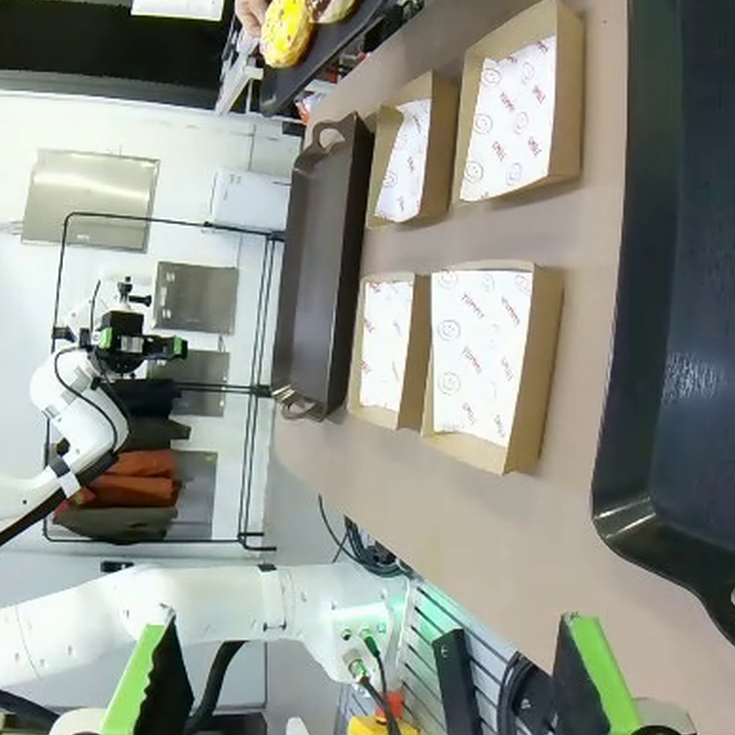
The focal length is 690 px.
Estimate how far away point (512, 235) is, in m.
0.504
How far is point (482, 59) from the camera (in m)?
0.509
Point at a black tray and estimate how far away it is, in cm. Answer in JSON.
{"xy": [334, 256], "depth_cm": 85.7}
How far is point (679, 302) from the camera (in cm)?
33.9
